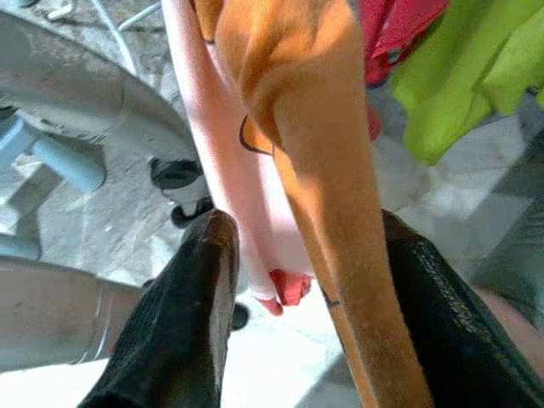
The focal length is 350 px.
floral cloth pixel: no floral cloth visible
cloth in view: yes
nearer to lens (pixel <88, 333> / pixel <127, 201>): pixel <88, 333>
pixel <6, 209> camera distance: 104.1 cm
